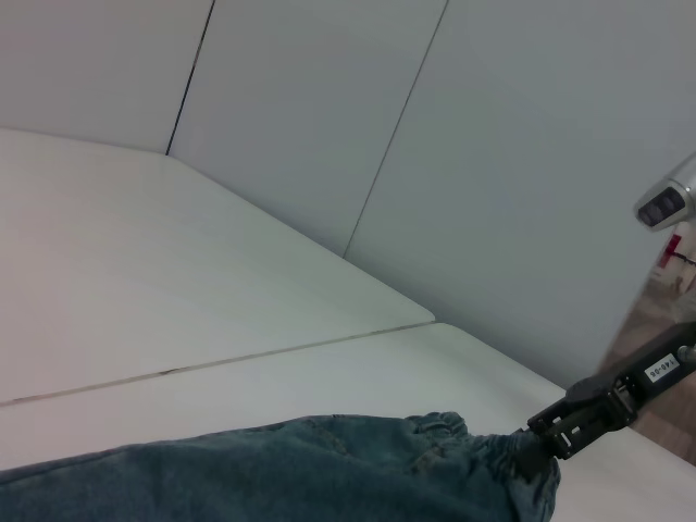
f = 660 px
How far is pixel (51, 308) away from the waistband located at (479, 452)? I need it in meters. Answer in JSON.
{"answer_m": 0.34}

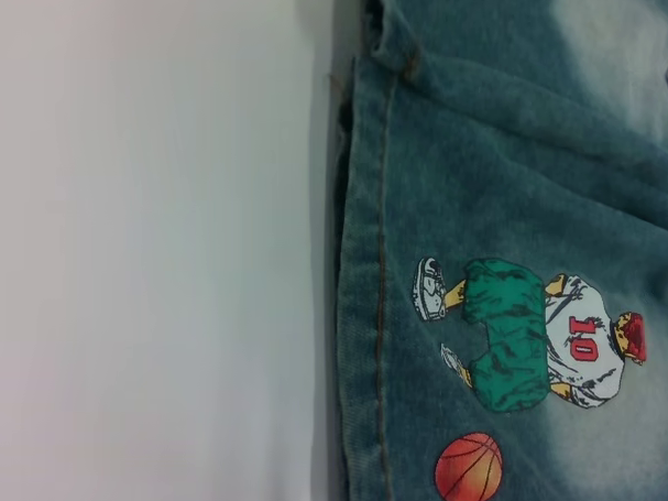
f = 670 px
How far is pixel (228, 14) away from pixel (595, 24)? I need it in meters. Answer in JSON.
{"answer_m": 0.24}

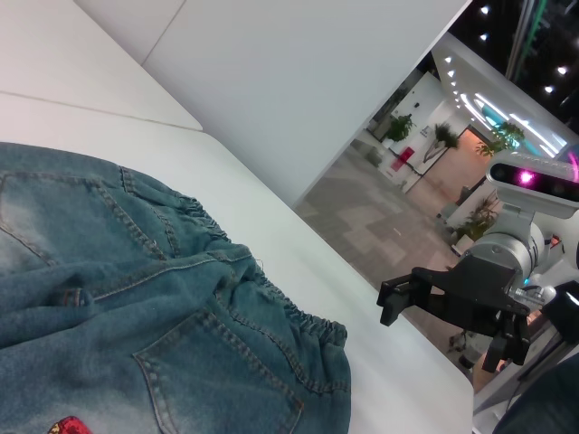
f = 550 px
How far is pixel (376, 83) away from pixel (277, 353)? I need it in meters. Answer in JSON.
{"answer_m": 0.58}

